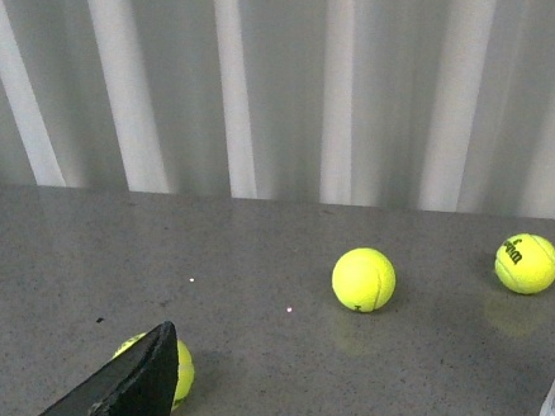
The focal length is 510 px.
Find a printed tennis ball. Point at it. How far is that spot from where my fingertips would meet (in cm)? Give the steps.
Where the fingertips would meet: at (378, 345), depth ≈ 10.2 cm
Printed tennis ball: at (527, 261), depth ≈ 55.7 cm
Forward = object depth − fingertip depth = 55.7 − 10.2 = 45.5 cm
Right of the fingertips ≈ 20.5 cm
Down from the fingertips ≈ 0.4 cm
Distance = √(forward² + right² + down²) = √(45.5² + 20.5² + 0.4²) = 49.9 cm
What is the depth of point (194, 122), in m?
0.74
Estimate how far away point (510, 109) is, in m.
0.69
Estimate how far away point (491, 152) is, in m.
0.72
